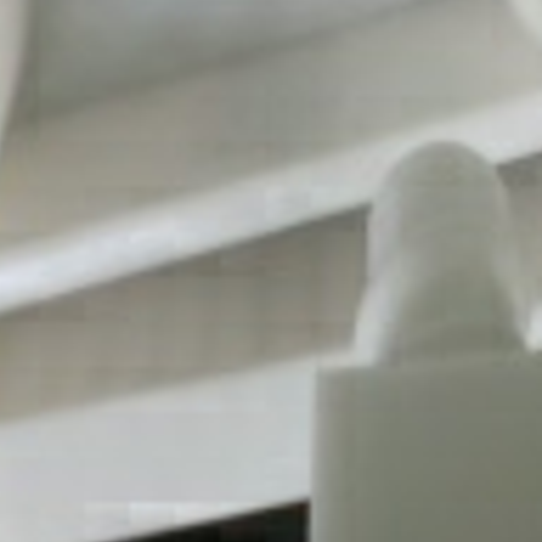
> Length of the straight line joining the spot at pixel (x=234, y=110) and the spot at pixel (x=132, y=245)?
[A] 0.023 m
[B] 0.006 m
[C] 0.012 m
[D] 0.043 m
A
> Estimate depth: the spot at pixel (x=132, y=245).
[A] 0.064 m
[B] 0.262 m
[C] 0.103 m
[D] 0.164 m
D
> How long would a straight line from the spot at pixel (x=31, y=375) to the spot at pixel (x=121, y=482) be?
0.021 m
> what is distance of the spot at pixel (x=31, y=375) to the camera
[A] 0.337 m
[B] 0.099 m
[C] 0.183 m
C
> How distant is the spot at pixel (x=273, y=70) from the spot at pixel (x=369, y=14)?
0.019 m
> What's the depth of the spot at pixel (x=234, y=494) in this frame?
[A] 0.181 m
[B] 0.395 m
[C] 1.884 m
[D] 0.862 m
A
